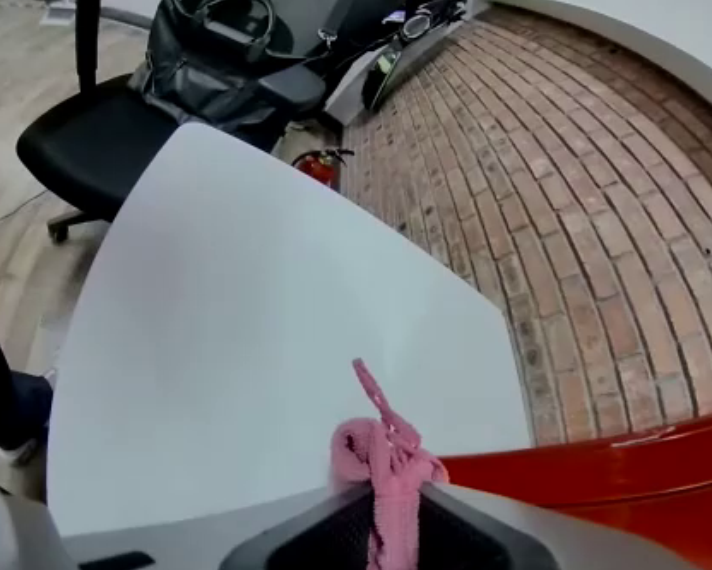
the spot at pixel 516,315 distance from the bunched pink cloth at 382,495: 21.1 inches
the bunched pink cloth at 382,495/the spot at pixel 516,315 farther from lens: the spot at pixel 516,315
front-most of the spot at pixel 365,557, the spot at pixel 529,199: the spot at pixel 365,557
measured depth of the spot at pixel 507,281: 21.4 inches
